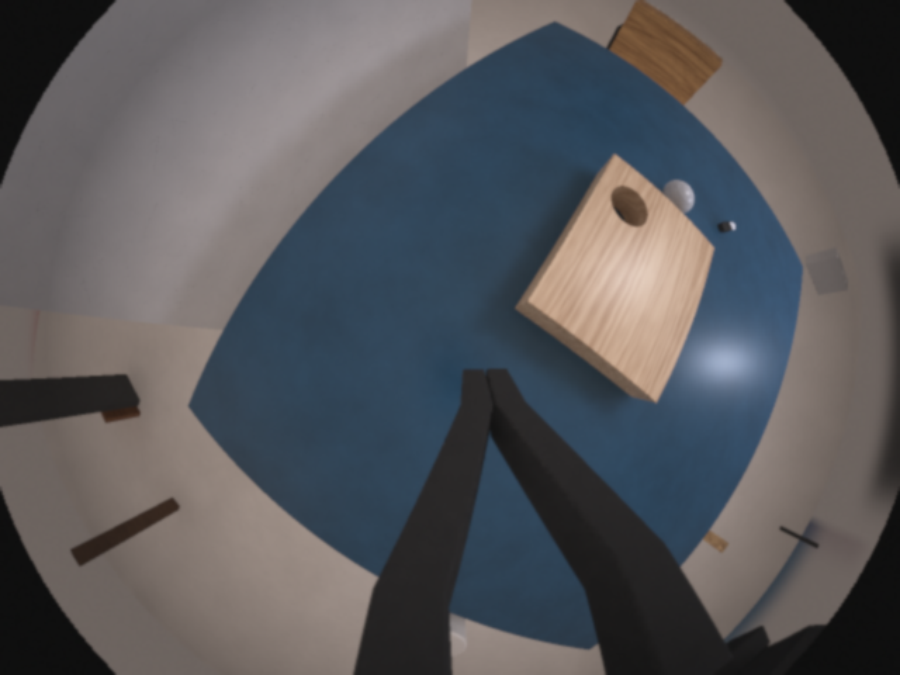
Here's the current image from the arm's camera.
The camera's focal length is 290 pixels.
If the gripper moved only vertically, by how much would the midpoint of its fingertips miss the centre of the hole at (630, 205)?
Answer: approx. 22.4cm
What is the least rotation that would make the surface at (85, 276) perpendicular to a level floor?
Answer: approx. 0 deg
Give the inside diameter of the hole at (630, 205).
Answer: approx. 4.6cm
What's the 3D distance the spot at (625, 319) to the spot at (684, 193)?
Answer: approx. 19.3cm
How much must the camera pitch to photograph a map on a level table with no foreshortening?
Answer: approx. 2 deg
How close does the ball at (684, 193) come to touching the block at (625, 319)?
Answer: approx. 2.2cm
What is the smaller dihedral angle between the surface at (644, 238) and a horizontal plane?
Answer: approx. 0 deg
